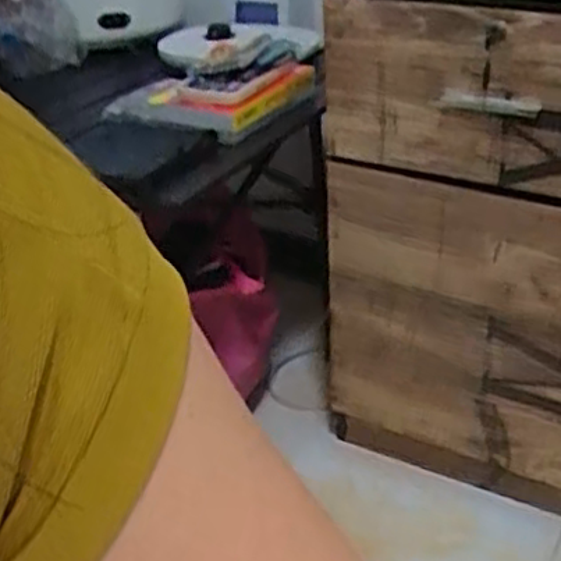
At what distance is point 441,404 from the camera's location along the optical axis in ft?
3.67

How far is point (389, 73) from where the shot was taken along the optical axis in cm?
93.2

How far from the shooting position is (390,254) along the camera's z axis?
1.06m

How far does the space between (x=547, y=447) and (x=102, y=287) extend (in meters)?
0.93

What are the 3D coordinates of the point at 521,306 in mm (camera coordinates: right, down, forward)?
(278, 30, 1001)

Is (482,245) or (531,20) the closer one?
(531,20)

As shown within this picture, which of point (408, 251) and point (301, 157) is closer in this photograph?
point (408, 251)

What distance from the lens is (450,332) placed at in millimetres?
1069

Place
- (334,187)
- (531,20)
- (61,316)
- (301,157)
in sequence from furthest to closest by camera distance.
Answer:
(301,157) > (334,187) > (531,20) > (61,316)

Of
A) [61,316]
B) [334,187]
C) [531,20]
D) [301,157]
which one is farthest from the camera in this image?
[301,157]

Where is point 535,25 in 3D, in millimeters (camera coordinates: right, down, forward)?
(246, -246, 833)

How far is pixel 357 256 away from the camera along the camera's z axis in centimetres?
109.5

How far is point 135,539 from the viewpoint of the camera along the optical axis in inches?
9.26

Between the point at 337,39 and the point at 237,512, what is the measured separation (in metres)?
0.76

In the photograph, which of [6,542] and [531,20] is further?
[531,20]

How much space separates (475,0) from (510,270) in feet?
1.00

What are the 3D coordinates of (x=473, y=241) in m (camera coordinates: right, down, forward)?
(0.221, -0.045, 0.990)

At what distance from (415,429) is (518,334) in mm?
220

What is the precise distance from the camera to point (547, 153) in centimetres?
89.2

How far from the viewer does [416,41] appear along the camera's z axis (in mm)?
905

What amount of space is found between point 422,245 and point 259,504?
0.80 meters

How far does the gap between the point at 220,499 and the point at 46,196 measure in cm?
9.6

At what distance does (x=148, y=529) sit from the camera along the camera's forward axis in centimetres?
23.5
